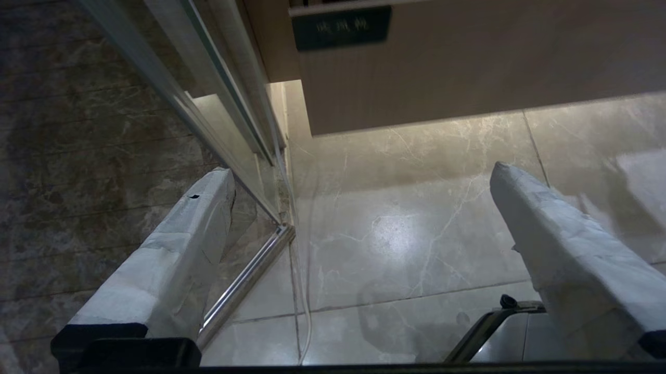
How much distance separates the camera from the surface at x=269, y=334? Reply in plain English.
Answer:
The depth of the surface at x=269, y=334 is 67.7 cm.
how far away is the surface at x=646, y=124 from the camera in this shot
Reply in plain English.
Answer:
The surface at x=646, y=124 is at a depth of 80.8 cm.
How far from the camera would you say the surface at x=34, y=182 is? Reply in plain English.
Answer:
Judging by eye, the surface at x=34, y=182 is 77.1 cm from the camera.
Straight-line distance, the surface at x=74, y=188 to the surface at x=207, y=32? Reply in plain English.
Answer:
The distance of the surface at x=74, y=188 from the surface at x=207, y=32 is about 63.9 cm.
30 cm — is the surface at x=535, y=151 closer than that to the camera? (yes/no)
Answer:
no
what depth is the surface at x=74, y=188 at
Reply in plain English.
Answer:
In this image, the depth of the surface at x=74, y=188 is roughly 76.1 cm.
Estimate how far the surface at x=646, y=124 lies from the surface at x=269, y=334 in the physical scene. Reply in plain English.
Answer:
From the surface at x=269, y=334 to the surface at x=646, y=124 it is 99.8 cm.
